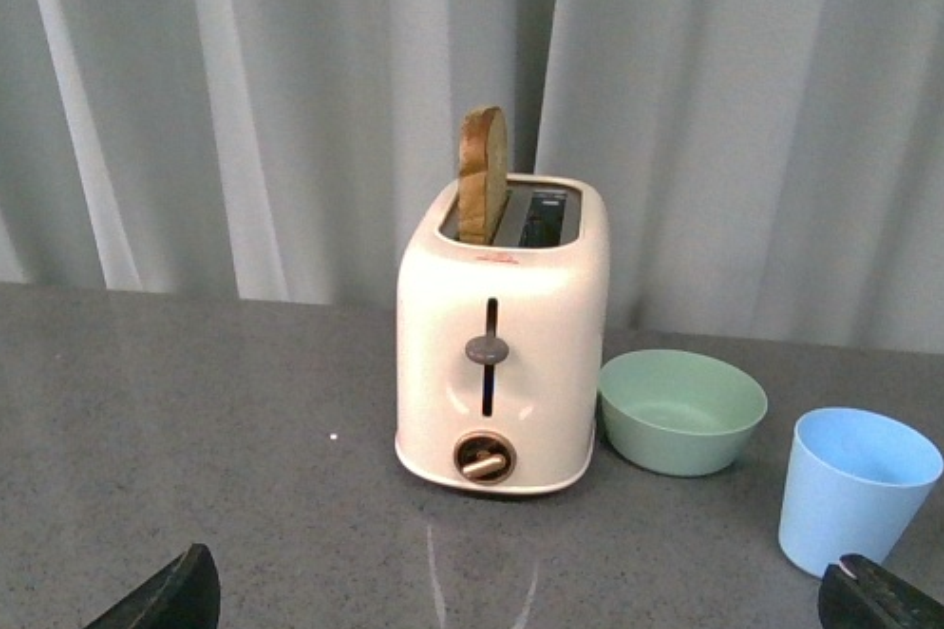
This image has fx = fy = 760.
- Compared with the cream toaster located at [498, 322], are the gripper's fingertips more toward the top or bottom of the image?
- bottom
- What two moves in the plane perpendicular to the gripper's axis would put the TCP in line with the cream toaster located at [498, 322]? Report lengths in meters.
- right 0.021 m, down 0.098 m
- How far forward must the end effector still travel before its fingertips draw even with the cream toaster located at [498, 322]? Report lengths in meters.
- about 0.319 m
